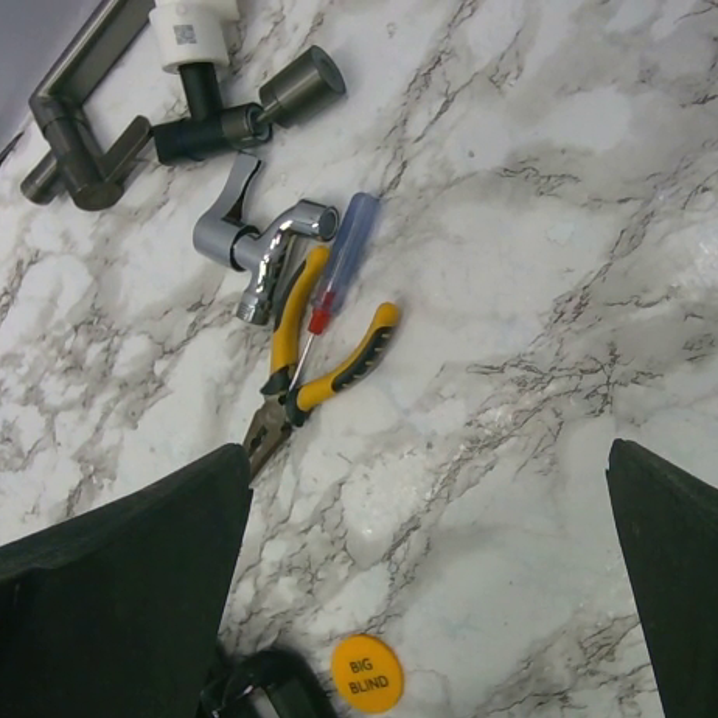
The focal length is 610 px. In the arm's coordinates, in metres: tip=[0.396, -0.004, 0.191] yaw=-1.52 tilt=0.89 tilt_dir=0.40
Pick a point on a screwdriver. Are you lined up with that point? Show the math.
Screwdriver: pixel (359, 221)
Where the gripper would land if it went straight down: (576, 398)
Offset right in the image ≈ -0.116 m
Offset up in the image ≈ 0.096 m
Image right, in the arm's axes = (cos(yaw), sin(yaw)) = (cos(-1.52), sin(-1.52)) = (0.051, -0.999)
Image up, in the arm's axes = (-sin(yaw), cos(yaw)) = (0.999, 0.051)
Move = offset right × image right + offset up × image up = -0.116 × (0.051, -0.999) + 0.096 × (0.999, 0.051) = (0.090, 0.121) m
Target = tip + move = (0.396, -0.004) + (0.090, 0.121) = (0.486, 0.117) m
Distance to move = √(0.090² + 0.121²) = 0.151 m
Lined up (within 0.02 m)? 0.151 ≥ 0.02, so no
